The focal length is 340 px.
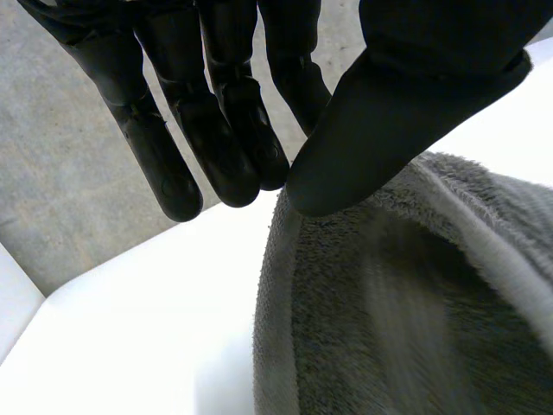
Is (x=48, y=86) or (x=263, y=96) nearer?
(x=48, y=86)

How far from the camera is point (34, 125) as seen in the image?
0.536m

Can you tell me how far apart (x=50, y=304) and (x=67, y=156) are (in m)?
0.243

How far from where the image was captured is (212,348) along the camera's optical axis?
27.1 cm

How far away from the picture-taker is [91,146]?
56.9 centimetres

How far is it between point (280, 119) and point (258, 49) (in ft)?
0.434

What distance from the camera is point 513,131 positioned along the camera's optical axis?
16.74 inches

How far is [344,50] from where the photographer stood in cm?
67.4

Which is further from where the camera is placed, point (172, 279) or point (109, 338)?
point (172, 279)

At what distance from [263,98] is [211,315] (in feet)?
1.489

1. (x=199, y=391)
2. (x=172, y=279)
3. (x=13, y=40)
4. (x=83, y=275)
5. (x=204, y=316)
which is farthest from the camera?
(x=83, y=275)

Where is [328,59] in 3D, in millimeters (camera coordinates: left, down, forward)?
(-102, -299, 668)

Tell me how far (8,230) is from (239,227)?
1.303 ft

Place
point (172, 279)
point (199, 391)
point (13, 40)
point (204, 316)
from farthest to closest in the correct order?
point (13, 40) > point (172, 279) > point (204, 316) > point (199, 391)

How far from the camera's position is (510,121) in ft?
1.502

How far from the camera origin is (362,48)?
2.254 feet

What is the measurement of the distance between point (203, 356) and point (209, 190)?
419mm

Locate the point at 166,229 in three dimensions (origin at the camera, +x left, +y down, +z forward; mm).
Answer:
(210, 36, 641)

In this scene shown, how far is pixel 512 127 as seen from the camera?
436 millimetres

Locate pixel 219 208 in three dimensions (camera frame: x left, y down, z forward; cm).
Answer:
(10.5, -0.3, 62.4)

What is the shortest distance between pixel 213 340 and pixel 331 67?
57.9 cm

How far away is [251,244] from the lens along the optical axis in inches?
16.87

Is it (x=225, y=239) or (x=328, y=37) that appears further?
(x=328, y=37)
